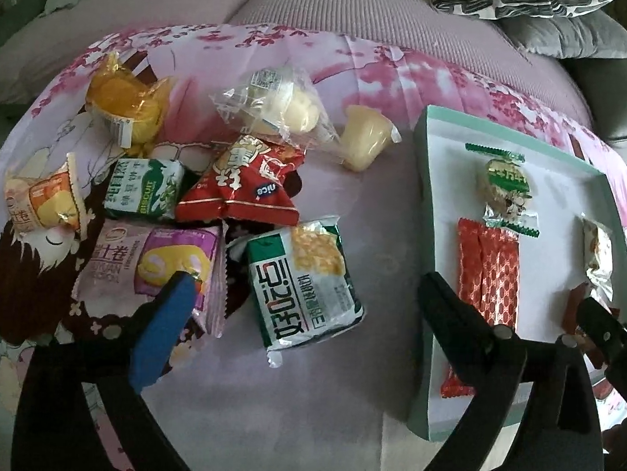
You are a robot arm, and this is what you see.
**Find the true width of the snack packet @ x=302, y=286.**
5cm

**Need depth of the snack packet @ x=302, y=286 from the camera.**
14cm

